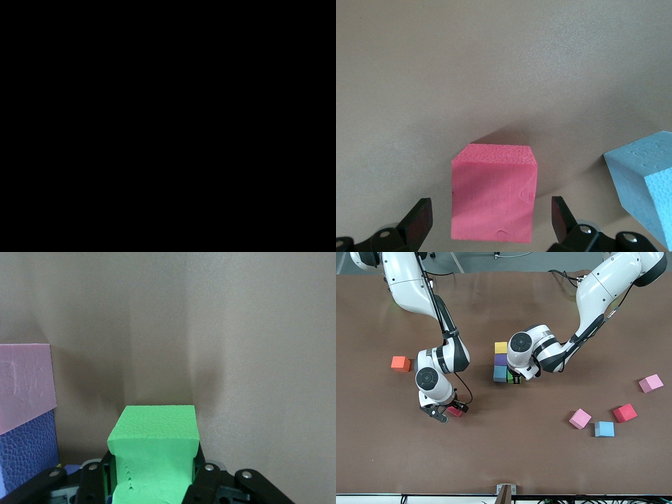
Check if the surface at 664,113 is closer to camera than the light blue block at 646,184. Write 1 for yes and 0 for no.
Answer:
0
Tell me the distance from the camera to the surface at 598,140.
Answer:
around 7.6 inches
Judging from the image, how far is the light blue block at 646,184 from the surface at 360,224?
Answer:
around 10.5 inches
